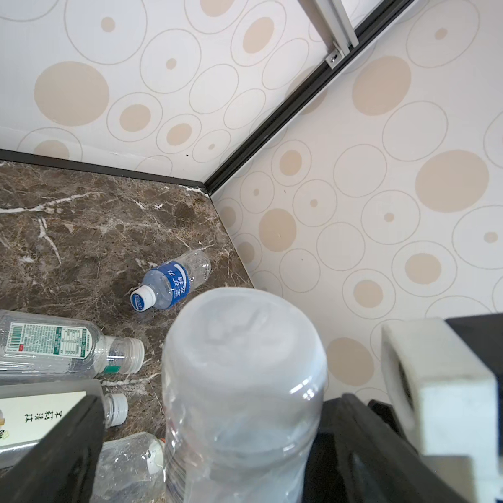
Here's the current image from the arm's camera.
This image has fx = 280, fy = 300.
Direction to move the gripper sideways, toward the white-labelled bottle @ (35, 348): left.
the depth move for the blue-labelled bottle @ (172, 280) to reach the white-labelled bottle @ (35, 348), relative to the camera, is closer
The correct sideways move for the gripper to line up with the blue-labelled bottle @ (172, 280) is to the left.
